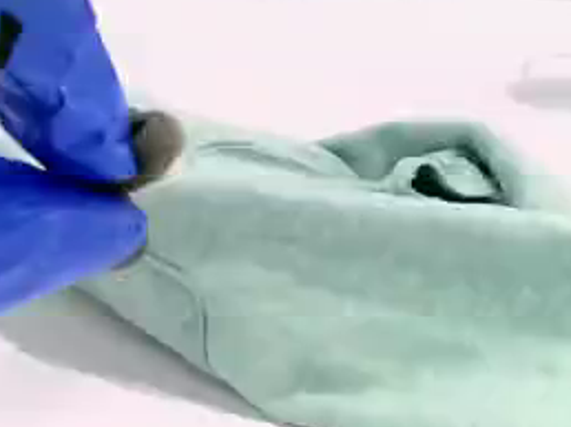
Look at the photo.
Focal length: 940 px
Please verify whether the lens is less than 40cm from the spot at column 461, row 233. yes
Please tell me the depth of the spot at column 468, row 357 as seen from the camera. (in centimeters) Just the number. 19.2
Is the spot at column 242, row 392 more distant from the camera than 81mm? yes
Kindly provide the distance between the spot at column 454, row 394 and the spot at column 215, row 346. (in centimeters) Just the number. 5.2
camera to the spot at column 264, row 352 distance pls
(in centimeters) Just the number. 20.1
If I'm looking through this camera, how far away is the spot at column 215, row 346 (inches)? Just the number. 8.1
